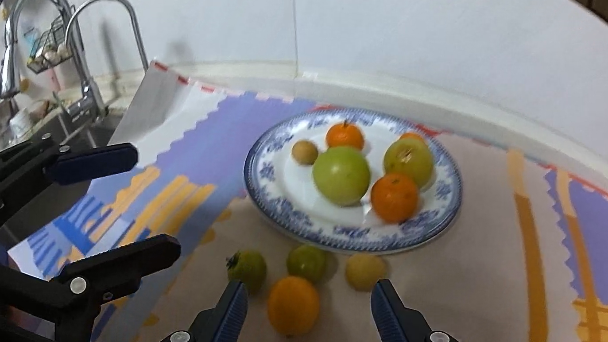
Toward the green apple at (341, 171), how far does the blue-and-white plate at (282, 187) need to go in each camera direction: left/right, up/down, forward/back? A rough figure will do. 5 centimetres right, 1 centimetre up, 4 centimetres back
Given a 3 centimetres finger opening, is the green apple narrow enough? No
